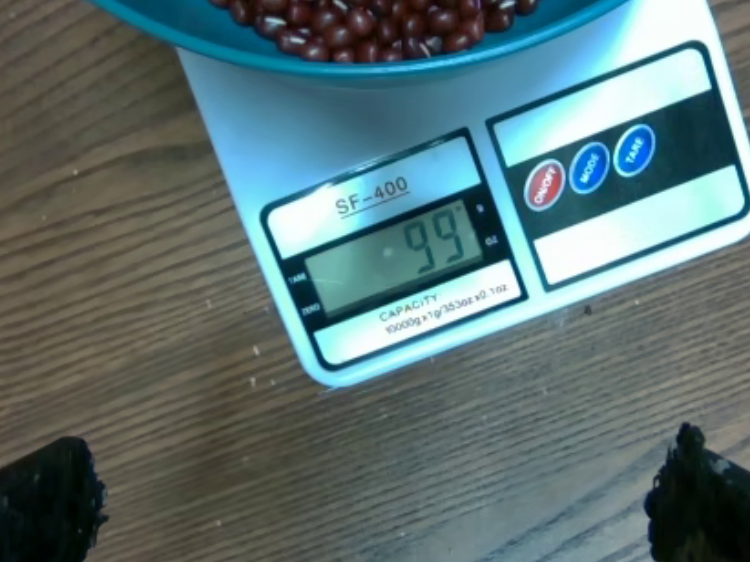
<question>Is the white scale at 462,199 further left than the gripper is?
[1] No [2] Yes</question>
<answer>1</answer>
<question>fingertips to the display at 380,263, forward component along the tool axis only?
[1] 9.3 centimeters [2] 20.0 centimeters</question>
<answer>1</answer>
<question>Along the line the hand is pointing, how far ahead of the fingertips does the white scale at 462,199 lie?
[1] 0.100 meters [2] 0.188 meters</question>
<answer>1</answer>
